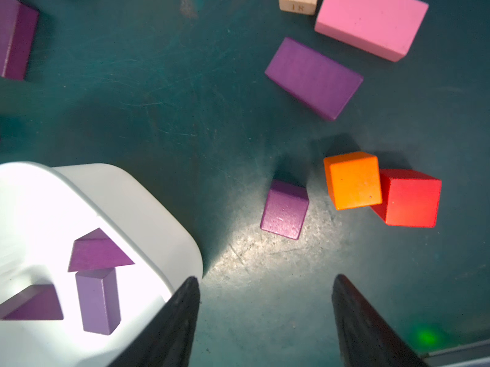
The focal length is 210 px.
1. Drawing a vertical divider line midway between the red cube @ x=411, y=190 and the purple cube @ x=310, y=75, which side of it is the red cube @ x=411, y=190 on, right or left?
right
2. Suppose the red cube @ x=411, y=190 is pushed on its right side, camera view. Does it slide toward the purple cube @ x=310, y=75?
yes
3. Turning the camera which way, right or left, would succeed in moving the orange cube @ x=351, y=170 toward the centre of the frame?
right
